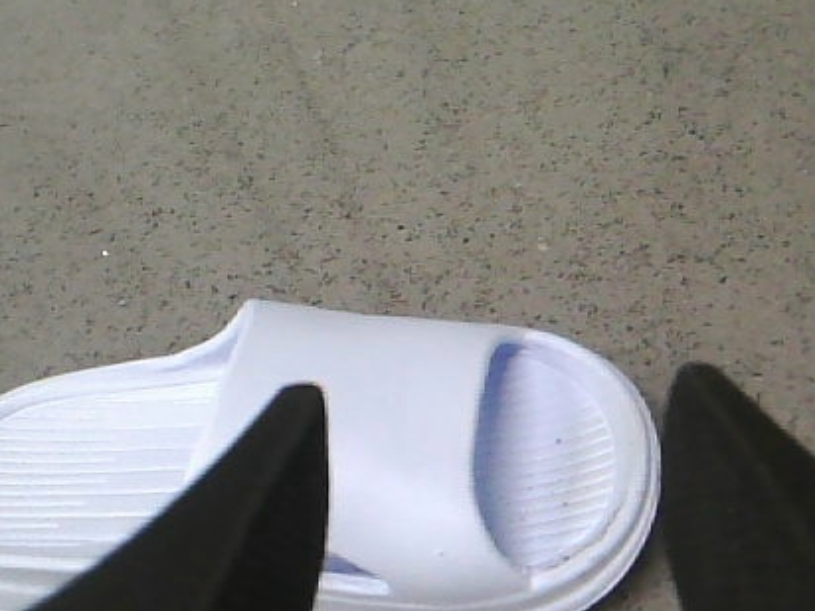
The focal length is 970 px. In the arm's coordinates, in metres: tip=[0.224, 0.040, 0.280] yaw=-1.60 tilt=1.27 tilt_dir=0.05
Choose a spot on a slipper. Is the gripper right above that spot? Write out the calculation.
Slipper: at (493, 449)
Where the gripper would land: below the picture
Gap right in the picture ≈ -0.036 m
Gap up in the picture ≈ 0.099 m
Picture right, in the arm's axes = (cos(yaw), sin(yaw)) = (cos(-1.60), sin(-1.60)) = (-0.029, -1.000)
Picture up, in the arm's axes = (-sin(yaw), cos(yaw)) = (1.000, -0.029)
Move = gap right × picture right + gap up × picture up = -0.036 × (-0.029, -1.000) + 0.099 × (1.000, -0.029) = (0.100, 0.033) m
Target = tip + move = (0.224, 0.040) + (0.100, 0.033) = (0.324, 0.073) m
Length of the move = √(0.100² + 0.033²) = 0.105 m
Lined up (within 0.02 m)? 0.105 ≥ 0.02, so no
